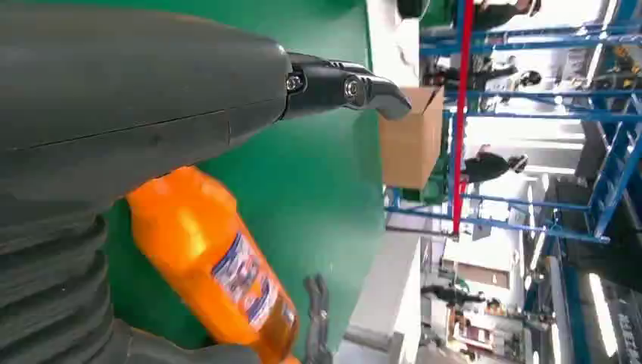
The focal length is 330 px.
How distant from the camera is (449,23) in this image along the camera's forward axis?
6.989 feet

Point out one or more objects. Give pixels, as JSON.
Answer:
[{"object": "orange bottle", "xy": [220, 265]}]

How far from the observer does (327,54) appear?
53.4cm
